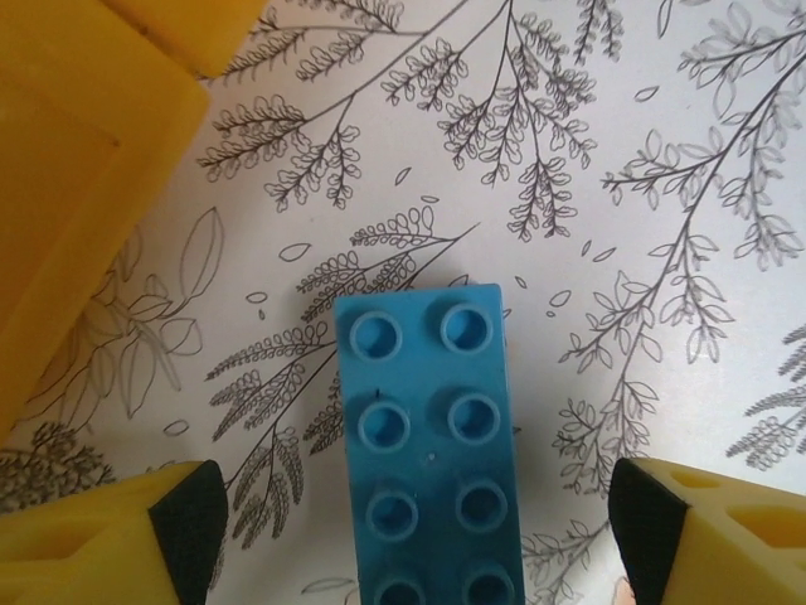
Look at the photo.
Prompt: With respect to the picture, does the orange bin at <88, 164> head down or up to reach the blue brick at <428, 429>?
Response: Down

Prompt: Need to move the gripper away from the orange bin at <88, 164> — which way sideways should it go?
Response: Right

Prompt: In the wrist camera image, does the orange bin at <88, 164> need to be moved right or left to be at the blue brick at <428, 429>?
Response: Right

